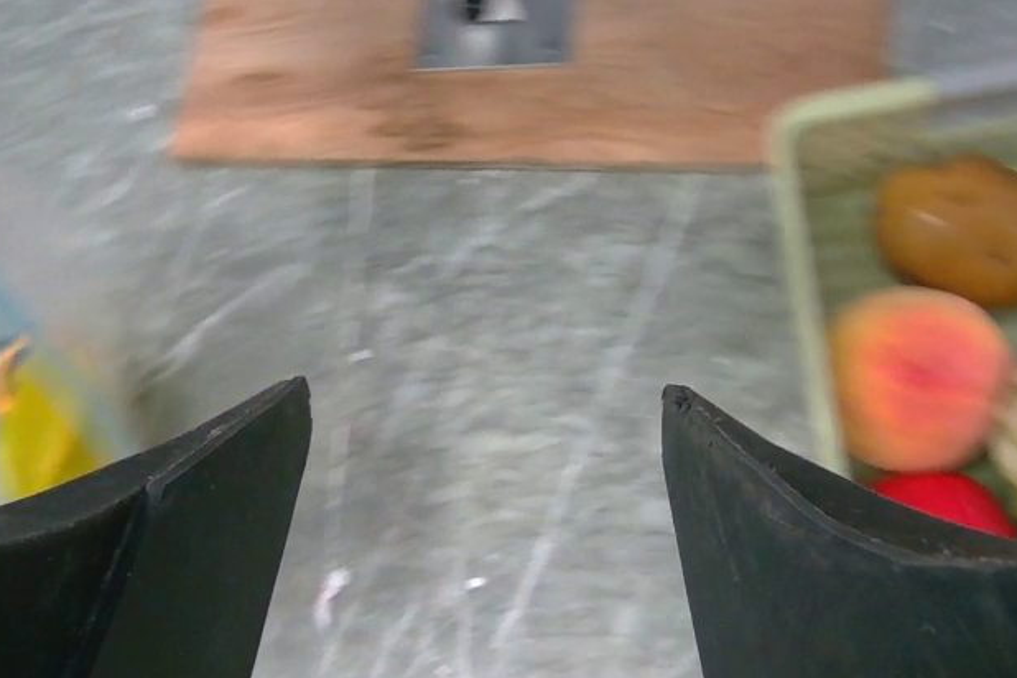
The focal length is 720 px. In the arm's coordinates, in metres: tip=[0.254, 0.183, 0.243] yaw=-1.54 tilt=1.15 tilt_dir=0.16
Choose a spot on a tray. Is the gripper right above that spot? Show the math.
Tray: at (790, 231)
Going straight down, the gripper lands at: (626, 462)
Error right in the image ≈ 0.082 m
Error up in the image ≈ 0.089 m
Image right, in the arm's axes = (cos(yaw), sin(yaw)) = (cos(-1.54), sin(-1.54)) = (0.031, -1.000)
Image up, in the arm's axes = (-sin(yaw), cos(yaw)) = (1.000, 0.031)
Move = error right × image right + error up × image up = 0.082 × (0.031, -1.000) + 0.089 × (1.000, 0.031) = (0.092, -0.079) m
New position = tip + move = (0.254, 0.183) + (0.092, -0.079) = (0.346, 0.104) m
Distance to move = √(0.092² + (-0.079)²) = 0.121 m
Lined up (within 0.02 m)? 0.121 ≥ 0.02, so no
